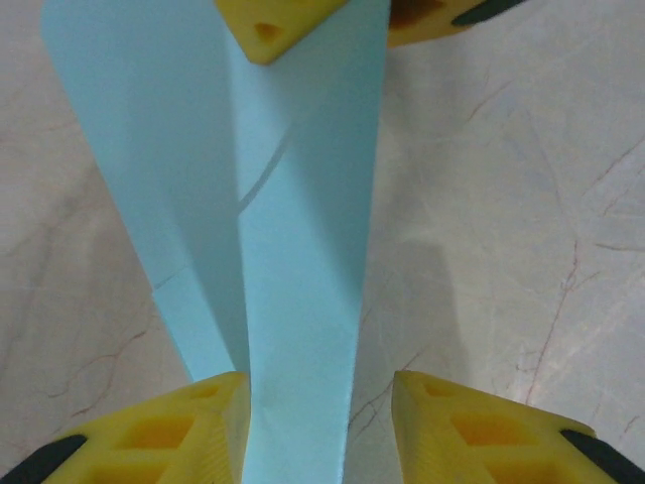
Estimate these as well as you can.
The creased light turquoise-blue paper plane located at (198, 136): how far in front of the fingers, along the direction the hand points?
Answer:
6 cm.
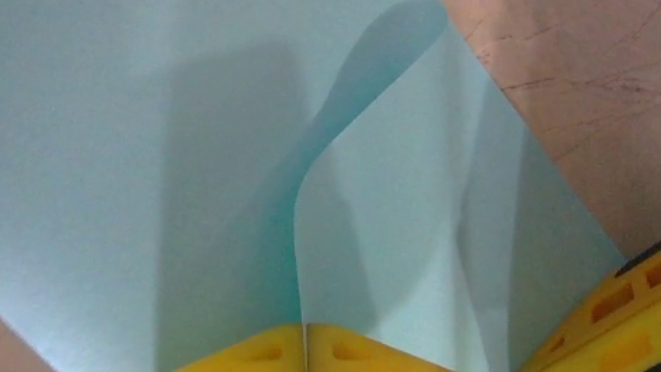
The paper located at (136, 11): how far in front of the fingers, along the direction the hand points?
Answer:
3 cm.
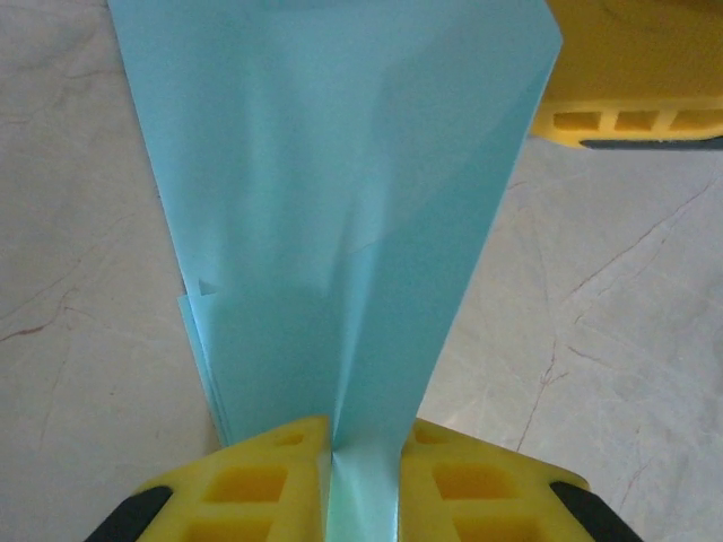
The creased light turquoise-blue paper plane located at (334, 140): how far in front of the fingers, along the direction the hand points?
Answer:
4 cm.
